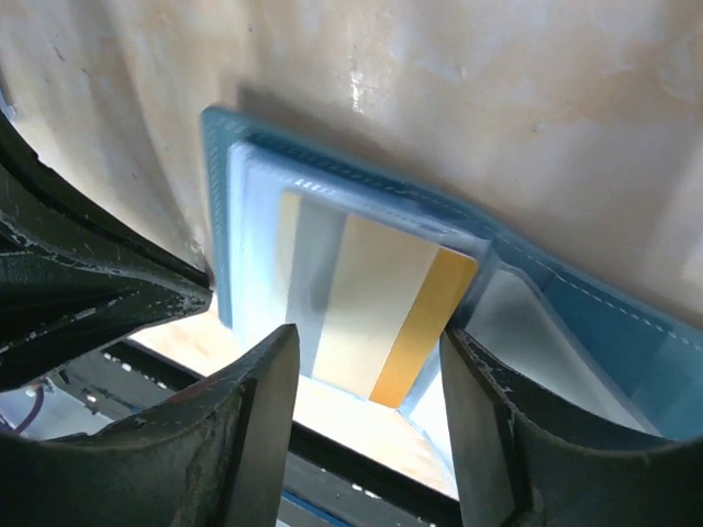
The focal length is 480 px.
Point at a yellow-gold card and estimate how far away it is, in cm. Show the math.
Location: (413, 325)
Endpoints: (404, 321), (439, 338)
Size in pixels = √((439 - 404)² + (338 - 321)²) = 39 px
True size ≈ 1.1 cm
Distance = focal length · true size / size in pixels = 480 · 1.1 / 39 = 13.5 cm
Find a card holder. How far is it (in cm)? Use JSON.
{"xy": [620, 329], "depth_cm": 11.7}
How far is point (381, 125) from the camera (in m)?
0.119
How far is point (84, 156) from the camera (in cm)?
19.2
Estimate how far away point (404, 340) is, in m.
0.144
